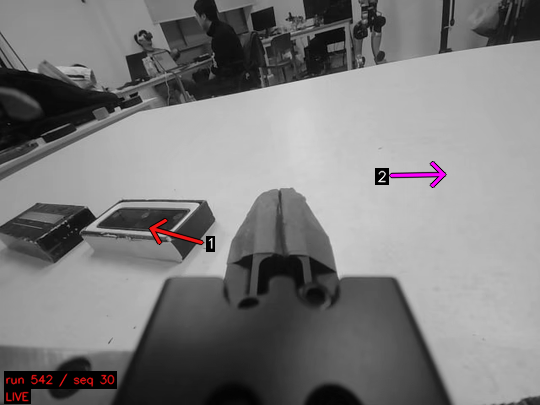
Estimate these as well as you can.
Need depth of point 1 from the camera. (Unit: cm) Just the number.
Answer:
19.3
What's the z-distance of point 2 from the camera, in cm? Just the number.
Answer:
19.1
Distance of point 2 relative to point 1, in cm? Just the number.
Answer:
22.6
